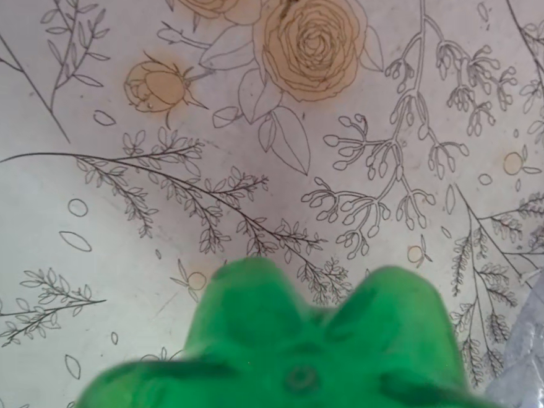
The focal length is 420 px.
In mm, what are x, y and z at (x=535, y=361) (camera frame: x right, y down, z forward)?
(100, 56, 149)

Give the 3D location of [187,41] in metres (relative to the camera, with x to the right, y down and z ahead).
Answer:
(-0.028, -0.052, 0.143)

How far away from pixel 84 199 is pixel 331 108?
91mm

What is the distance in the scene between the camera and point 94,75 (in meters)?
0.143

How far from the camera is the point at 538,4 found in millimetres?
148

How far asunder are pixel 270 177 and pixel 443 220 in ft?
0.242

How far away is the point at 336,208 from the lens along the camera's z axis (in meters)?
0.160

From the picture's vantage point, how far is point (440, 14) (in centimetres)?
14.7

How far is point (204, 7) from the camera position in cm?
14.1

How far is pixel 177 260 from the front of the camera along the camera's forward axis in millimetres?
160

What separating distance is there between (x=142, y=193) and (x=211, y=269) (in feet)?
0.118

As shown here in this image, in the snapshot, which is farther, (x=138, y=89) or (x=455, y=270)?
(x=455, y=270)

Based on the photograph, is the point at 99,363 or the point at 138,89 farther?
the point at 99,363

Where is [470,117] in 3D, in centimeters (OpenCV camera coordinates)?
(8.0, -3.2, 15.7)

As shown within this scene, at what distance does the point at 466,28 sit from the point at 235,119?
0.308 ft

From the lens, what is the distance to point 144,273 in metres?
0.160

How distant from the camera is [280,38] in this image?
0.475 feet

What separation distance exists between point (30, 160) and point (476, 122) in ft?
0.533

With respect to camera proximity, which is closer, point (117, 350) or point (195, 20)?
point (195, 20)

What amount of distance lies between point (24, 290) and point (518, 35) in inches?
7.99

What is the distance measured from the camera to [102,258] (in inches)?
6.20
